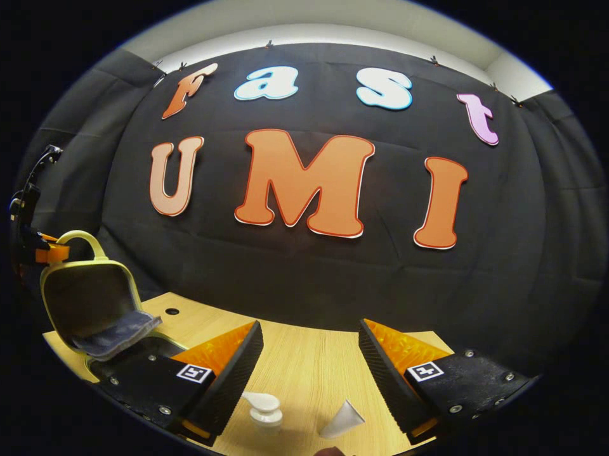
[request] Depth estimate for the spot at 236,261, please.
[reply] roughly 611 mm
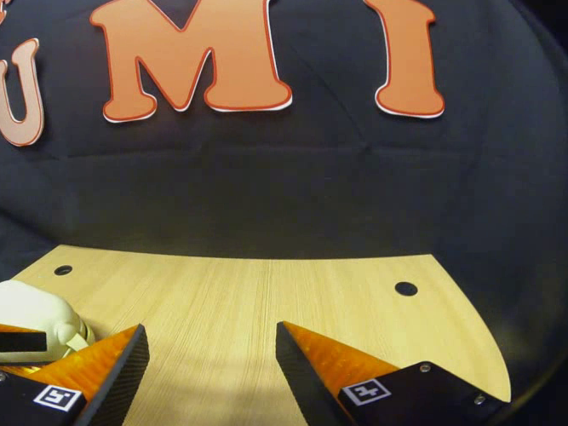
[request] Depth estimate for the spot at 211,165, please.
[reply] roughly 510 mm
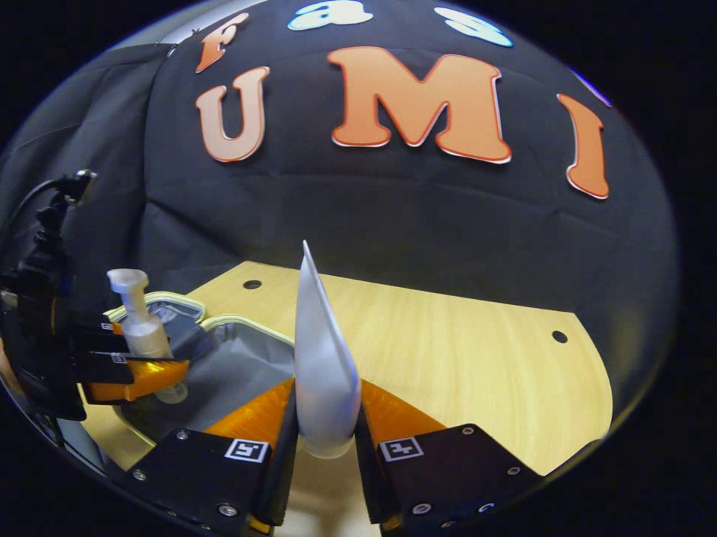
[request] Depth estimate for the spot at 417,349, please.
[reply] roughly 434 mm
